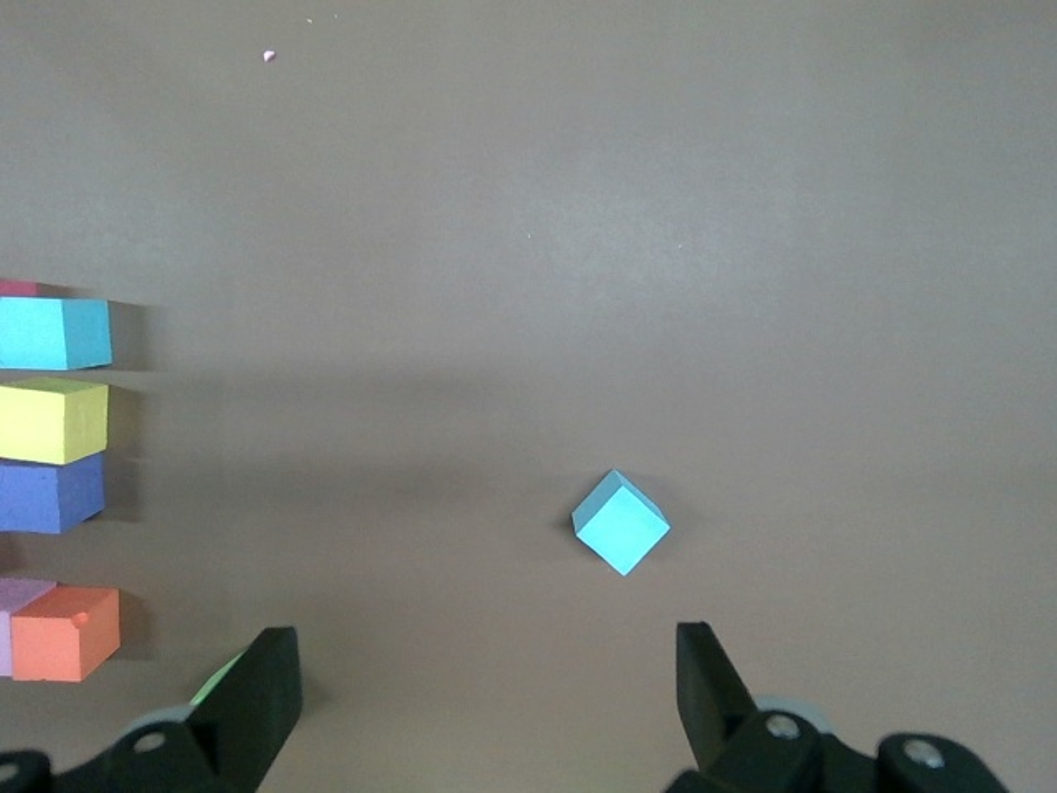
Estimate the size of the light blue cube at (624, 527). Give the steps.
Physical size ≈ 7.2 cm
Edges: (589, 495), (649, 550)
Apparent size = √((649 - 589)² + (550 - 495)²) = 81 px
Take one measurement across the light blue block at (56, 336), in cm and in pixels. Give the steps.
Physical size ≈ 5.8 cm
Edges: (56, 298), (56, 369)
Apparent size = 369 - 298 = 71 px
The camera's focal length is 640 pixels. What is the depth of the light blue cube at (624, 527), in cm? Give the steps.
Depth = focal length × physical size / apparent size = 640 × 7.2 / 81 = 56.9 cm
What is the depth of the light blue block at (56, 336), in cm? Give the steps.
Depth = focal length × physical size / apparent size = 640 × 5.8 / 71 = 52.3 cm
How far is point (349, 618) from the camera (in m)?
0.63
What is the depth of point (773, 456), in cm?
61.3
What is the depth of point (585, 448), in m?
0.61
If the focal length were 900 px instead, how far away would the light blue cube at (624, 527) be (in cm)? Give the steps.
Depth = focal length × physical size / apparent size = 900 × 7.2 / 81 = 80.0 cm
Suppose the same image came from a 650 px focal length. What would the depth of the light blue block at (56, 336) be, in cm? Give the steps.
Depth = focal length × physical size / apparent size = 650 × 5.8 / 71 = 53.1 cm
